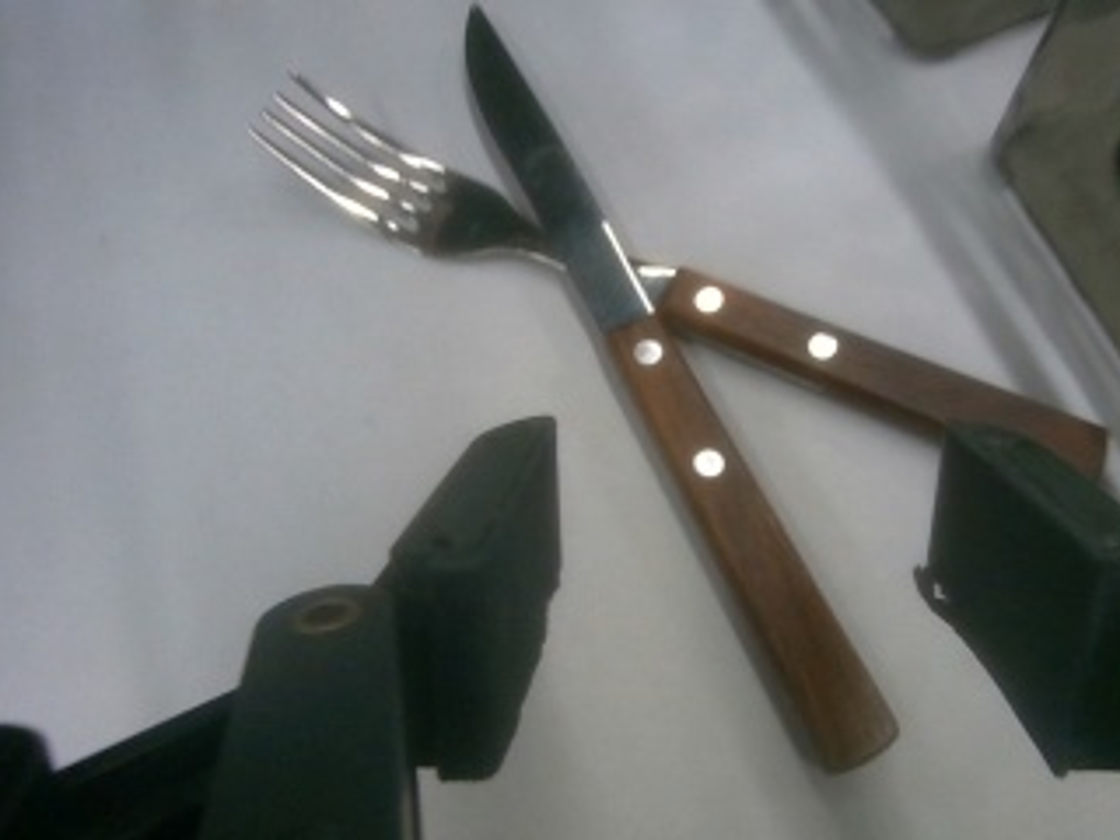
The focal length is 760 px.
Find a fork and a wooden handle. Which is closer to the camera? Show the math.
Fork: pixel (439, 211), depth ~ 18.6 cm
Wooden handle: pixel (845, 715), depth ~ 13.5 cm
Comparison: 13.5 < 18.6
Closer: wooden handle
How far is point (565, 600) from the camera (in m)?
0.154
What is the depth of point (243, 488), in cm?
16.4
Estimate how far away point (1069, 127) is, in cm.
15.8
